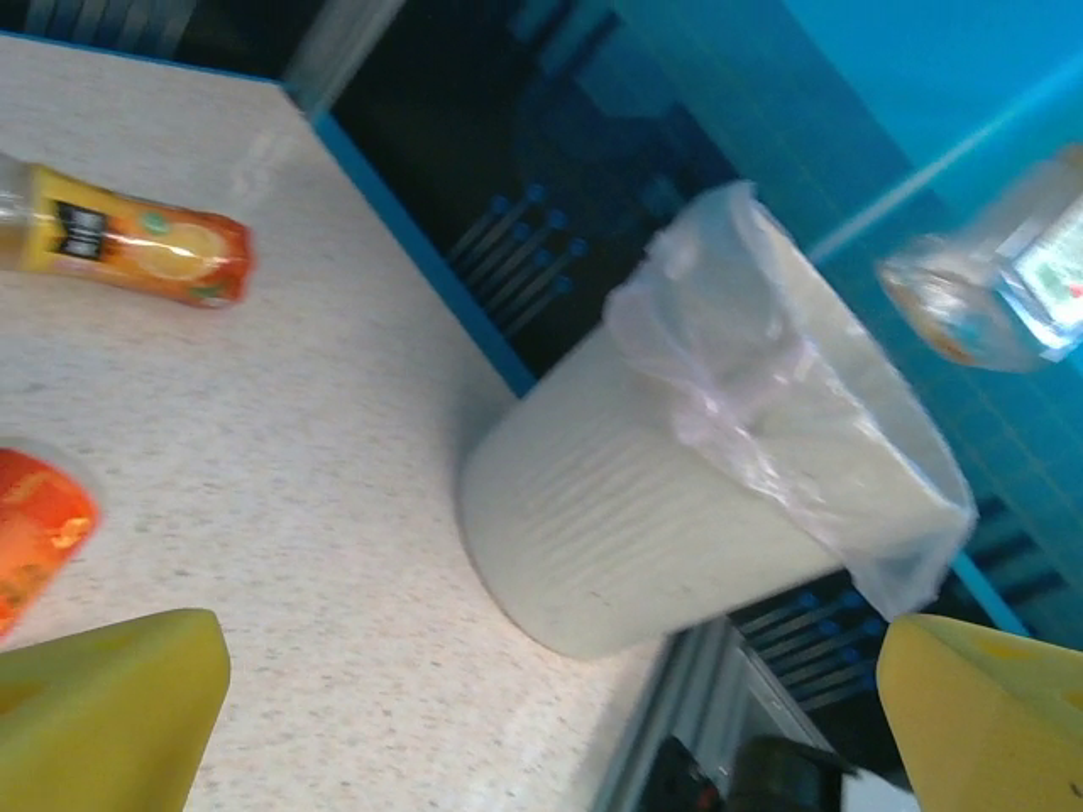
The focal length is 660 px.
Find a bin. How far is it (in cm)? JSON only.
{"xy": [728, 447], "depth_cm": 36.3}
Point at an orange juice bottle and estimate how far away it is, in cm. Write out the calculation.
Location: (65, 227)
Opposite edges: (107, 283), (130, 196)
Size in pixels = √((130 − 107)² + (283 − 196)²) = 90 px
Real size ≈ 5.4 cm
Depth = focal length × real size / size in pixels = 660 × 5.4 / 90 = 39.6 cm
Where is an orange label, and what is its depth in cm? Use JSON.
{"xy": [46, 515], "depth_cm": 27.0}
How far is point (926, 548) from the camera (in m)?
0.41
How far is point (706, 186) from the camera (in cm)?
62.1
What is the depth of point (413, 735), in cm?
39.5
